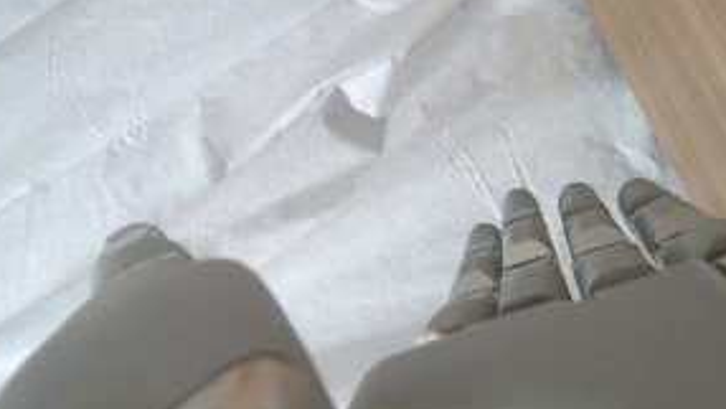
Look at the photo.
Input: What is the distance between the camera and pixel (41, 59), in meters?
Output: 0.686 meters.
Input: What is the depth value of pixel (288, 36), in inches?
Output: 24.6 inches.
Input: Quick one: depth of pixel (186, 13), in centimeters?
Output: 64.1 centimeters.
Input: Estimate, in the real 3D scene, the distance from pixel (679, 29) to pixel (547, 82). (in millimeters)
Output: 181 millimeters.
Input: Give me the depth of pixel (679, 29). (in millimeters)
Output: 366 millimeters.
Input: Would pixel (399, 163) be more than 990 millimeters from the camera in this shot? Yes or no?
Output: No.
